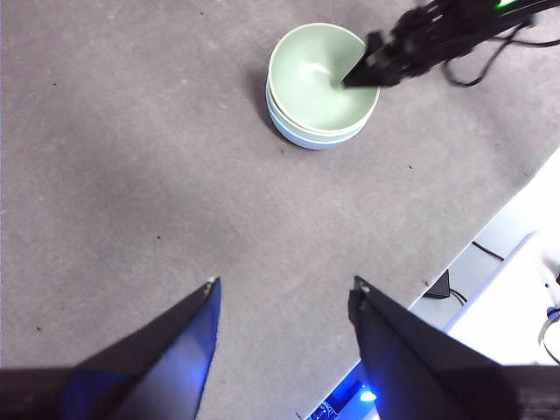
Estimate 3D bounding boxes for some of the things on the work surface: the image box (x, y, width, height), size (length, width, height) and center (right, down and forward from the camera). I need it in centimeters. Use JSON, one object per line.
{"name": "light blue bowl", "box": [266, 89, 97, 61], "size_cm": [12.6, 4.0, 4.3], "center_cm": [3.3, -9.9, 52.6]}

